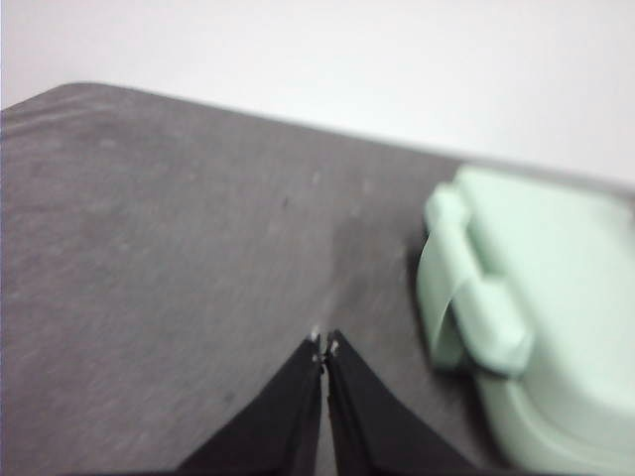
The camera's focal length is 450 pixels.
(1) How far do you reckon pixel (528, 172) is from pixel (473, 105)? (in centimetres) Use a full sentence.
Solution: The vector from pixel (528, 172) to pixel (473, 105) has a length of 14.8 centimeters.
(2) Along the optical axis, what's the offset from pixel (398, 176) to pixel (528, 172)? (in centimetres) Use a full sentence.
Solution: The depth of pixel (528, 172) exceeds that of pixel (398, 176) by 12.9 centimeters.
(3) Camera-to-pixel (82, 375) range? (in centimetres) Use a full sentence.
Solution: The depth at pixel (82, 375) is 25.0 centimeters.
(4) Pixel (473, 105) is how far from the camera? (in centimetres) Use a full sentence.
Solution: The picture puts pixel (473, 105) at a depth of 69.1 centimeters.
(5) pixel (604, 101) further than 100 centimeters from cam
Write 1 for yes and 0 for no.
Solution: 0
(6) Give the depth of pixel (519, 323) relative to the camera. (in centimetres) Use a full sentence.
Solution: The range from the camera to pixel (519, 323) is 23.6 centimeters.
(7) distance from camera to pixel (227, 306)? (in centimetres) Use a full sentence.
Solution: Along the camera's viewing axis, pixel (227, 306) is 32.1 centimeters out.
